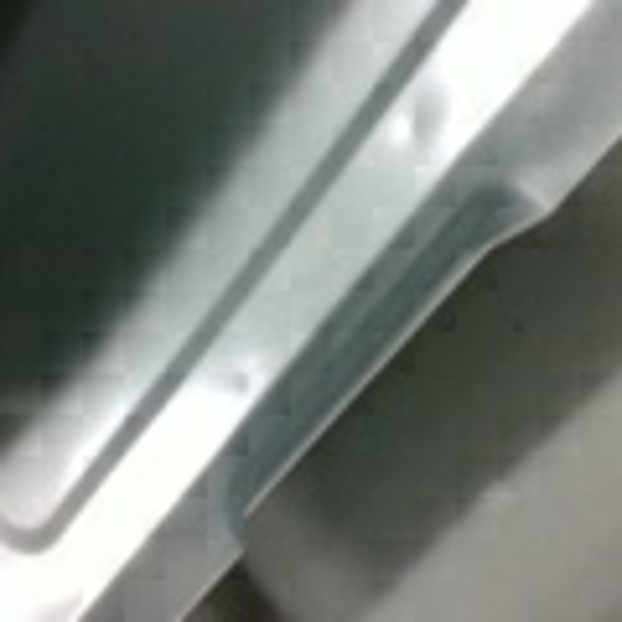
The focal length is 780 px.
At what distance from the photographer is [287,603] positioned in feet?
0.881

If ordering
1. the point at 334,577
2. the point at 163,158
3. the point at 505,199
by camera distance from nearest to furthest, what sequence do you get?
1. the point at 505,199
2. the point at 163,158
3. the point at 334,577

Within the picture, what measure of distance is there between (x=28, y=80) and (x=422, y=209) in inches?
4.91

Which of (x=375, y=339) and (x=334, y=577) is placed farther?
(x=334, y=577)

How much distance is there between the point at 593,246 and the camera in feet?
0.717

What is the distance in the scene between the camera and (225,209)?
191mm

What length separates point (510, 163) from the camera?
15.1 centimetres

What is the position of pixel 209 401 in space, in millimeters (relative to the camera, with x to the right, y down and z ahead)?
(-31, 16, 193)

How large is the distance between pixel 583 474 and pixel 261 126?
0.418 ft

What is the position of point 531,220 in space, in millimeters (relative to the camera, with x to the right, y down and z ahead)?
(36, -21, 145)

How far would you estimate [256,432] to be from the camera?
0.184 m

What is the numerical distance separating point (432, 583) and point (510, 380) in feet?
0.221

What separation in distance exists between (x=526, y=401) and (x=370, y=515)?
0.064m

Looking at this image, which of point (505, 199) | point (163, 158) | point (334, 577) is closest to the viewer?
point (505, 199)

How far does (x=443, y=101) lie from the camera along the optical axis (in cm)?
16.1

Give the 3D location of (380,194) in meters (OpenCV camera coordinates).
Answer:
(0.010, -0.030, 0.168)

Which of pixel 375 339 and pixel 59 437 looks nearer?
pixel 375 339

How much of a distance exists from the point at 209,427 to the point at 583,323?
10.7cm

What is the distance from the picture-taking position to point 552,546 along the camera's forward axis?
22.3cm

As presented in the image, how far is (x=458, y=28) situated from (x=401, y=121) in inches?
0.83

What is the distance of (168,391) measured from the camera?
0.657 feet

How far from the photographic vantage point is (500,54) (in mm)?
155

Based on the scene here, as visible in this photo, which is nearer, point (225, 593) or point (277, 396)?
point (277, 396)
